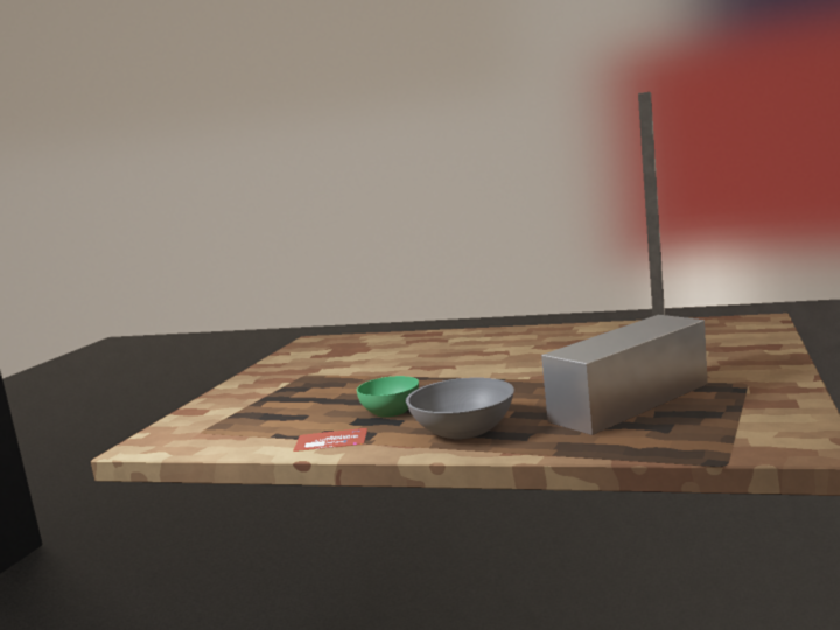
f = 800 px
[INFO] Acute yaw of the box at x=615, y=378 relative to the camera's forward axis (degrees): 56 degrees
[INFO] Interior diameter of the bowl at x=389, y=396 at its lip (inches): 3.1 in
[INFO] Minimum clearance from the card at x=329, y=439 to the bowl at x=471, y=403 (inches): 2.7 in
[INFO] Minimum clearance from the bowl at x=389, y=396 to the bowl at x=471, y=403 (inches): 1.3 in
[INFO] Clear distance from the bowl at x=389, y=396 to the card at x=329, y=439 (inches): 1.2 in
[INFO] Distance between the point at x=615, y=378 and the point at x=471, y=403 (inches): 7.3 in
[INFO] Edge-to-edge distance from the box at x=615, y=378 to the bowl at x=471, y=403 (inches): 1.4 in
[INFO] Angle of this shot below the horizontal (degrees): 12 degrees
